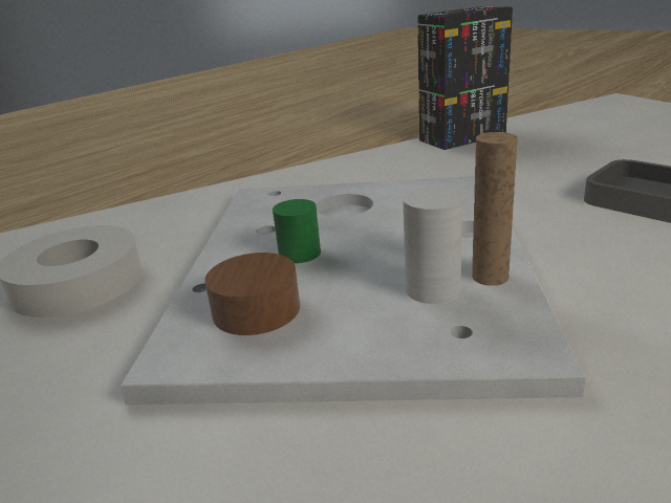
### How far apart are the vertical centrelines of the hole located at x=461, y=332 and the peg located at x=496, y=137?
about 0.049 m

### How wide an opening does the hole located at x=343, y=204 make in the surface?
about 0.038 m

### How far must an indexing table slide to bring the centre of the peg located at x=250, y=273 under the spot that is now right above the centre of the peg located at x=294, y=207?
about 0.057 m

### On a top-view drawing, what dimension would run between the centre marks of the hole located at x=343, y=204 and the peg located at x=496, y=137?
about 0.125 m

